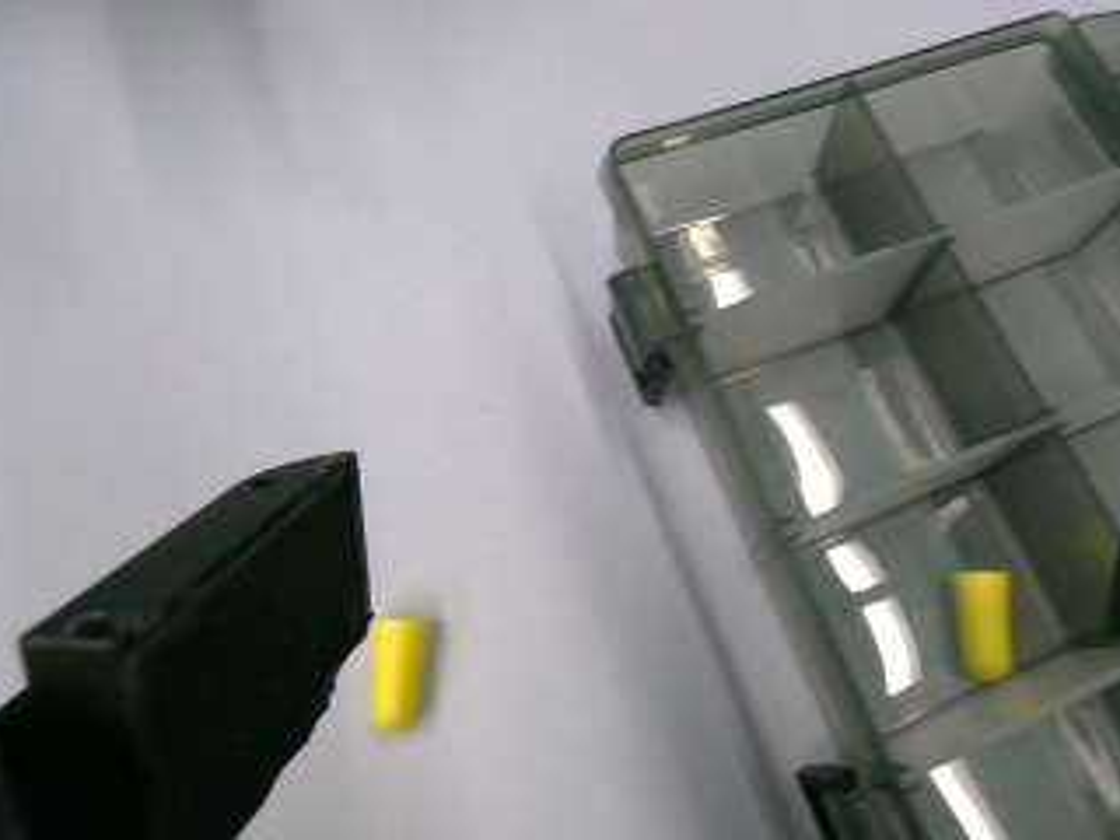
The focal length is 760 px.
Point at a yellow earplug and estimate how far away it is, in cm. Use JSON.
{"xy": [985, 586], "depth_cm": 17.7}
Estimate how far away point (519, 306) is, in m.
0.208
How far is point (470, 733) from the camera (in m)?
0.172
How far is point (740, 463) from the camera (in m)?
0.157
